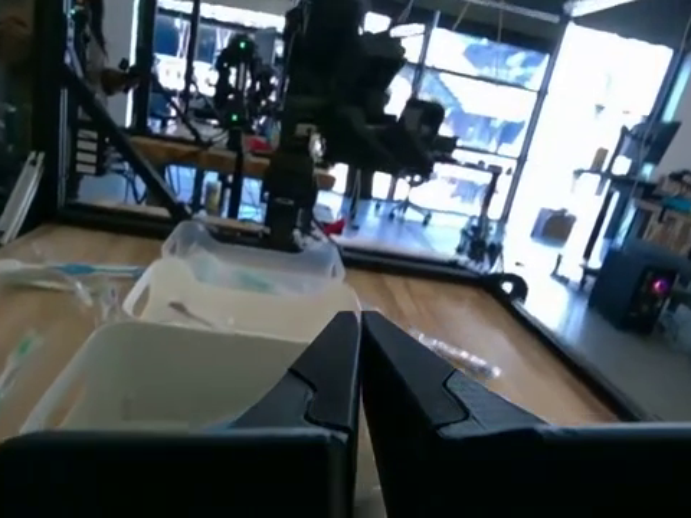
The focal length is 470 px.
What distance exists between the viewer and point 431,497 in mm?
65

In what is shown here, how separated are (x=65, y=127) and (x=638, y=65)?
470.0cm

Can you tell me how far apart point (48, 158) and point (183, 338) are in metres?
0.508

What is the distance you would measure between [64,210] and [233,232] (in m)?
0.264

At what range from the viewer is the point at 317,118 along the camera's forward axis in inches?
17.11

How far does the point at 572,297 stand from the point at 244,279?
3.833 meters

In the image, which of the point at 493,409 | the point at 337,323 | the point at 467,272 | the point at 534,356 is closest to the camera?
the point at 493,409

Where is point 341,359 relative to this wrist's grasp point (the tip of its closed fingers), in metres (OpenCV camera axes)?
(-0.006, -0.001, -0.030)

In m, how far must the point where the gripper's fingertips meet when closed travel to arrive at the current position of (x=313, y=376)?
0.038

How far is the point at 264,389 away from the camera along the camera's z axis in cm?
35.0

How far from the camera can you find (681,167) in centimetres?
377.1

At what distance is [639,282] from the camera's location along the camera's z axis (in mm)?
3186

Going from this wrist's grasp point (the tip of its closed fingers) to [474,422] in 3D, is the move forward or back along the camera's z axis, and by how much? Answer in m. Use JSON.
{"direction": "back", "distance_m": 0.049}

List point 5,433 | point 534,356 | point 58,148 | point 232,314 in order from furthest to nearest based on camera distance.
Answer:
1. point 58,148
2. point 534,356
3. point 232,314
4. point 5,433

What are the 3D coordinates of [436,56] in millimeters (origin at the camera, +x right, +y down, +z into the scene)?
(862, -1921, 4483)

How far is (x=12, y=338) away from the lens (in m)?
0.408

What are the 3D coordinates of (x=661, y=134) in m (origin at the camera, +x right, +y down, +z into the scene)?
(2.430, -0.959, 3.696)

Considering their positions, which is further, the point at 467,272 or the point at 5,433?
the point at 467,272

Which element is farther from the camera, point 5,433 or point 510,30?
point 510,30

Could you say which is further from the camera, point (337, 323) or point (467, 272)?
point (467, 272)

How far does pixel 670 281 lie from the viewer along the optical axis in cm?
319.4

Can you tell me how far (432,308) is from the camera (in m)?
0.690

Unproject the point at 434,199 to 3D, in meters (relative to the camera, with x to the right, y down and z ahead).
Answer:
(0.869, -0.593, 4.707)

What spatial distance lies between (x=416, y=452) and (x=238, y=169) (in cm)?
173.8

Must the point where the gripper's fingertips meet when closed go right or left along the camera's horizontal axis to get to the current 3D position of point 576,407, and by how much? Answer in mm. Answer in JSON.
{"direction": "right", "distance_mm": 237}

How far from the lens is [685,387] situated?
2.633 metres

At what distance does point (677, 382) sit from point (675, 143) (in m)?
2.106
